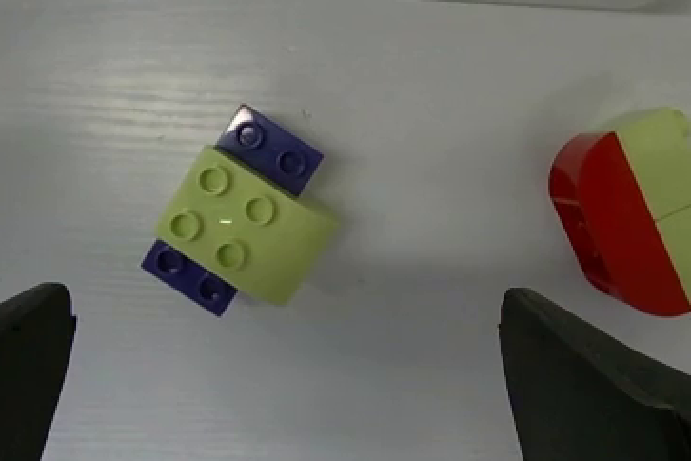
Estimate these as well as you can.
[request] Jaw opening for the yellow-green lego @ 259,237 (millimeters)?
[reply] approximately 31 millimetres
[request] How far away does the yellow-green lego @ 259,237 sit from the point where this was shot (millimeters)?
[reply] approximately 223 millimetres
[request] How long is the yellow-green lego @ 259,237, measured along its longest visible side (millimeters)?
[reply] approximately 46 millimetres
